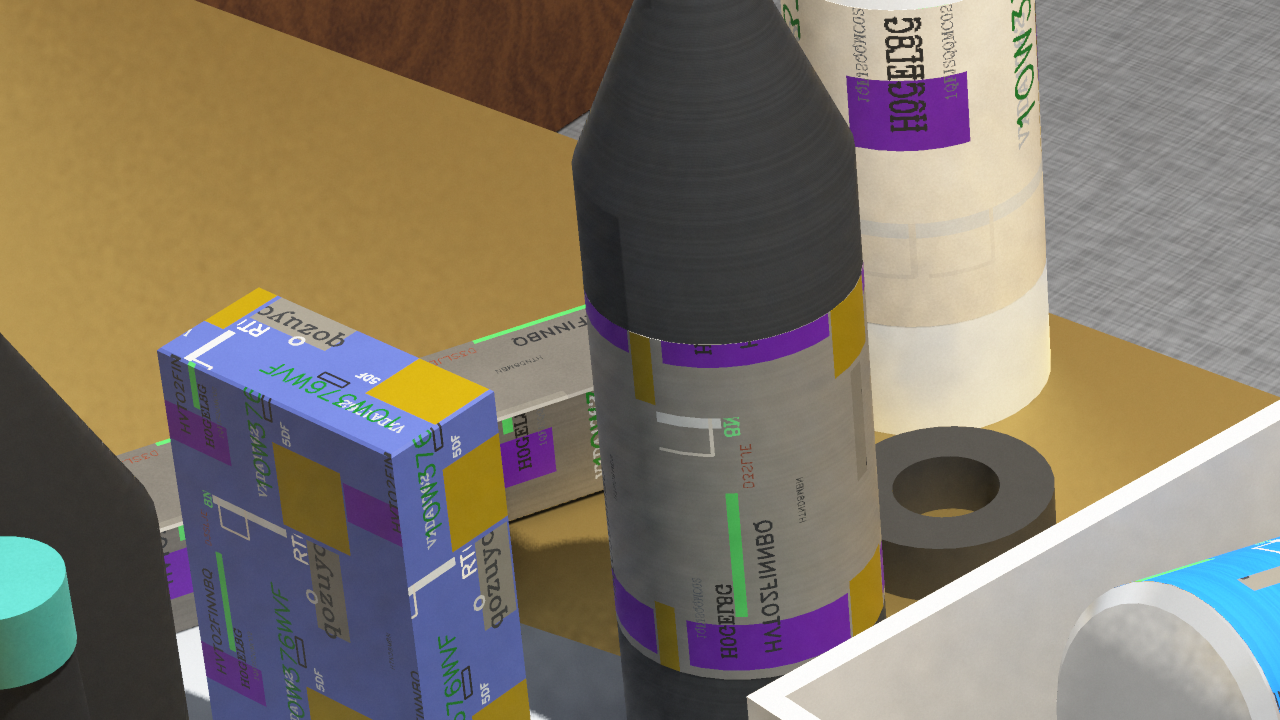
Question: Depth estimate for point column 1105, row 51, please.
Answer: Roughly 10.4 ft from the viewpoint.

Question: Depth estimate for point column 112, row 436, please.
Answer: Roughly 5.5 ft from the viewpoint.

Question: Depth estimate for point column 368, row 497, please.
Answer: Roughly 4.6 ft from the viewpoint.

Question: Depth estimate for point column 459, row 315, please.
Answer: Roughly 5.6 ft from the viewpoint.

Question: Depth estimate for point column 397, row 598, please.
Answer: Roughly 4.6 ft from the viewpoint.

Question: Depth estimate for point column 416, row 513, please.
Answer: Roughly 4.5 ft from the viewpoint.

